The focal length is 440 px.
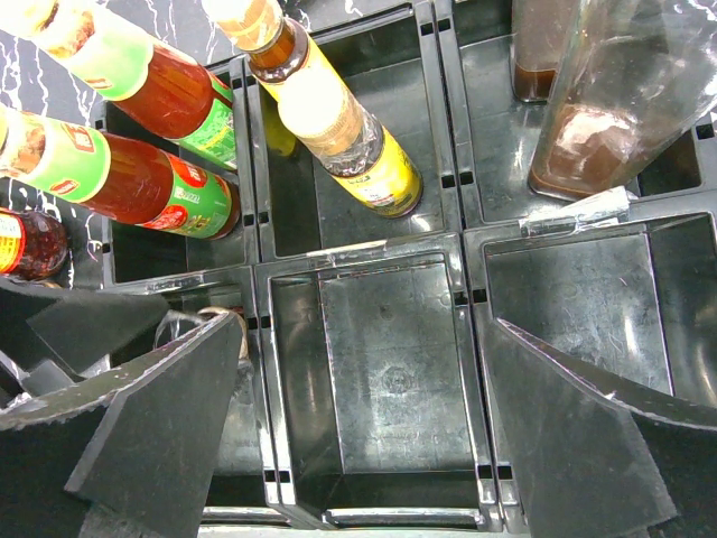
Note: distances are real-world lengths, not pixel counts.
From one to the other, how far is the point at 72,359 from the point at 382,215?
20.0 centimetres

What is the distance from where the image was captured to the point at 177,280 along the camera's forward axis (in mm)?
272

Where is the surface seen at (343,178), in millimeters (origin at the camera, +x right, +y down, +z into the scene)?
(-10, -49, 227)

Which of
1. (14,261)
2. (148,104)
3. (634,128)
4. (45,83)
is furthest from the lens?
(45,83)

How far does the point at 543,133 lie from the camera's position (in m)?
0.23

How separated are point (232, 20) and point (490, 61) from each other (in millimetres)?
194

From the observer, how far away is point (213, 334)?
0.416 ft

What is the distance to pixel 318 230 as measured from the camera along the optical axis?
33.4 centimetres

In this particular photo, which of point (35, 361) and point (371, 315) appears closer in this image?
point (35, 361)

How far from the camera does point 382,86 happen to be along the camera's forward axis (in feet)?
1.08

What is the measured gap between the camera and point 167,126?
262 mm

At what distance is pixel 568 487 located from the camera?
0.09 metres

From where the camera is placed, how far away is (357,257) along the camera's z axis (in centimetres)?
24.0

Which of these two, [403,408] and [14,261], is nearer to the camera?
[403,408]

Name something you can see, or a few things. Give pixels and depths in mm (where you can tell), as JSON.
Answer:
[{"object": "yellow-labelled bottle", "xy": [348, 128], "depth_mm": 187}, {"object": "clear glass bottle", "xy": [616, 101]}]

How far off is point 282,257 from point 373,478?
17.0cm

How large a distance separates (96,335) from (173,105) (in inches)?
5.30

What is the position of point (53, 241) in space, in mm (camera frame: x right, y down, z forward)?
(-277, -29, 388)
